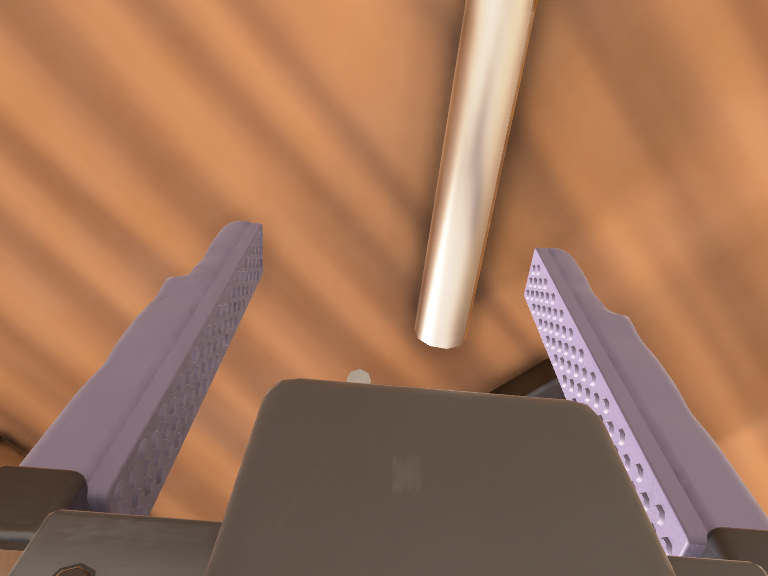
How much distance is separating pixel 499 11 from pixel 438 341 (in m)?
0.109

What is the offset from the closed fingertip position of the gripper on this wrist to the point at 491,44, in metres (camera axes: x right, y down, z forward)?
(0.026, -0.060, -0.014)

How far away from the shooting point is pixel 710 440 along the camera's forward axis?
95 mm

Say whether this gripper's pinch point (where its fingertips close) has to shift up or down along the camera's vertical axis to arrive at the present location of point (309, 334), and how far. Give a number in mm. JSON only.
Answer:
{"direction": "down", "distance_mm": 28}

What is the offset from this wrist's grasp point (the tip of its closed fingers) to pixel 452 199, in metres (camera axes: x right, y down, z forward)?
(0.018, -0.020, 0.010)

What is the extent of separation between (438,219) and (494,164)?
1.01 inches

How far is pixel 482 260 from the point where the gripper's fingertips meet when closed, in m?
0.042

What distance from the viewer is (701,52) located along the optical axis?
0.172m

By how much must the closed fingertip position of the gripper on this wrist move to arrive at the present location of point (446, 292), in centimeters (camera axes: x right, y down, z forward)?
(1.8, 1.0, 2.5)

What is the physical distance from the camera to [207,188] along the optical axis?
0.649ft

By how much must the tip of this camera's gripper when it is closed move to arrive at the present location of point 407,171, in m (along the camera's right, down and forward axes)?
(0.004, -0.032, 0.024)

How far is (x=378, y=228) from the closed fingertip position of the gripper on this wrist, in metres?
0.038

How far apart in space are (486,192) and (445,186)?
1.3cm

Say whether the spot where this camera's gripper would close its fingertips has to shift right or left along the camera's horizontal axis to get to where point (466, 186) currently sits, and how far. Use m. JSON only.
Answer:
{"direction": "right", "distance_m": 0.022}

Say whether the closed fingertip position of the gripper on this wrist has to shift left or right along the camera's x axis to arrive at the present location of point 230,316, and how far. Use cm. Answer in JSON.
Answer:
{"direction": "left", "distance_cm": 4.1}

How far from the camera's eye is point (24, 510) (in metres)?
0.069

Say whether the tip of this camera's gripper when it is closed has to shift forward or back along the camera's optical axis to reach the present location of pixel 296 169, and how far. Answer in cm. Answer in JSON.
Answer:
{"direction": "forward", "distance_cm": 2.5}

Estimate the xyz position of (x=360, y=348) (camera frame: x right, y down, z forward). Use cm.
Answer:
(-1.0, 2.5, 22.9)

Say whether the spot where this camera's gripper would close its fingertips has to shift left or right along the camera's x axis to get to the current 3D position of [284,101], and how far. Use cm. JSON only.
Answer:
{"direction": "left", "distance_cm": 3.7}

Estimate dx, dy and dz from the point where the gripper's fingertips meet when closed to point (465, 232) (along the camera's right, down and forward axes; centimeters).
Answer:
(2.3, -1.0, 1.4)
